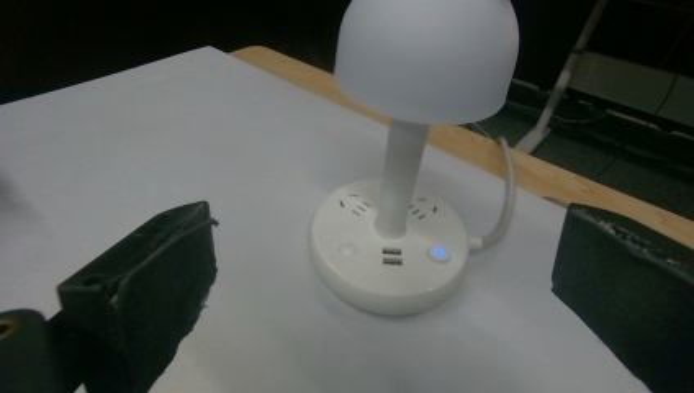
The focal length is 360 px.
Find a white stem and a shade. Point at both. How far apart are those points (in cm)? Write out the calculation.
White stem: pixel (408, 135), depth ≈ 20.2 cm
Shade: pixel (428, 51), depth ≈ 14.6 cm
Offset in the image plane ≈ 2.5 cm
Depth offset = 20.2 - 14.6 = 5.6 cm
Distance = sqrt(offset in the image plane^2 + depth offset^2) = sqrt(2.5^2 + 5.6^2) = 6.1 cm
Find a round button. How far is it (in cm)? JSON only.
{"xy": [439, 254], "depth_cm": 24.6}
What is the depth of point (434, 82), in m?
0.151
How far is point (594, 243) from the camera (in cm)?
7.7
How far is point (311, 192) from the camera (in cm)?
33.2
